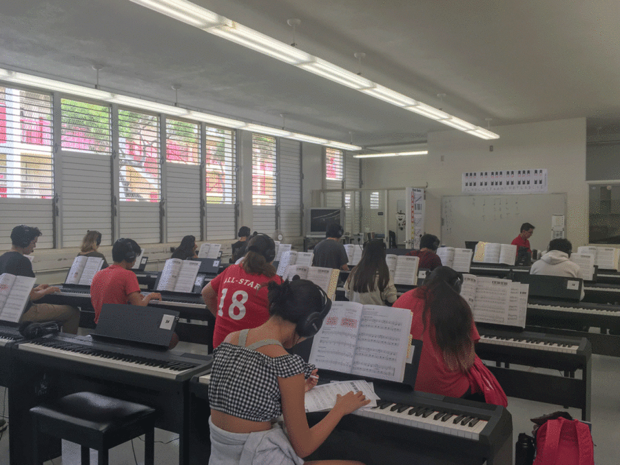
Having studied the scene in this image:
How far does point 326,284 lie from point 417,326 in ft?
6.19

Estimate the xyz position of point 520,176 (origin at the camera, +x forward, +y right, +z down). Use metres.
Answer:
(9.98, 4.29, -1.14)

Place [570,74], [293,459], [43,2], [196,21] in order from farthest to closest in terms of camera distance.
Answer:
1. [570,74]
2. [43,2]
3. [196,21]
4. [293,459]

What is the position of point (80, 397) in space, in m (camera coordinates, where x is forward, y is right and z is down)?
(2.62, -1.23, 0.88)

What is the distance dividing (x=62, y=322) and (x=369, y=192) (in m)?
10.2

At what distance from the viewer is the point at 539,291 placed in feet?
14.4

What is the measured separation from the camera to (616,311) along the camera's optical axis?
398 centimetres

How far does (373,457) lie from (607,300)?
13.9ft

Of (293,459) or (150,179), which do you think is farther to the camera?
(150,179)

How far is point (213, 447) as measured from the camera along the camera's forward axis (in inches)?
69.5

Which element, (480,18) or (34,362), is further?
(480,18)

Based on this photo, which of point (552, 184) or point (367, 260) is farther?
point (552, 184)

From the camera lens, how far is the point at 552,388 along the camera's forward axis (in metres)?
3.31

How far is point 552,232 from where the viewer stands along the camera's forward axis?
9.58 m

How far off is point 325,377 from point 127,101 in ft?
15.7

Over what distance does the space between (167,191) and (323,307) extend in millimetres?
7298

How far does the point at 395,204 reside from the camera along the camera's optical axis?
14.8 metres

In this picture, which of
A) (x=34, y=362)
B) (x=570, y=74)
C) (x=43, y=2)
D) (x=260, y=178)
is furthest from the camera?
(x=260, y=178)

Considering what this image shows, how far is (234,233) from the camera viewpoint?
9945 millimetres

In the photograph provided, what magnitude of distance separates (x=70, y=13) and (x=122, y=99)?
1.23 metres

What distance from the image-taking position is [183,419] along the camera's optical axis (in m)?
2.36

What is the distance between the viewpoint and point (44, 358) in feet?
8.99

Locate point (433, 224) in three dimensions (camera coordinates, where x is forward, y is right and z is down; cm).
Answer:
(1104, 279, -17)
